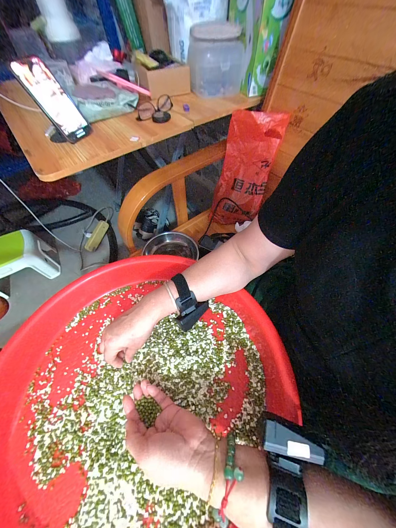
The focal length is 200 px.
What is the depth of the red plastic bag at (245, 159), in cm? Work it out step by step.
Edge pixels: (262, 111), (234, 223)
Real span ≈ 39.2 cm
Span in pixels = √((262 − 234)² + (223 − 111)²) = 115 px
Depth = focal length × real span ÷ span in pixels = 200 × 39.2 ÷ 115 = 68.2 cm
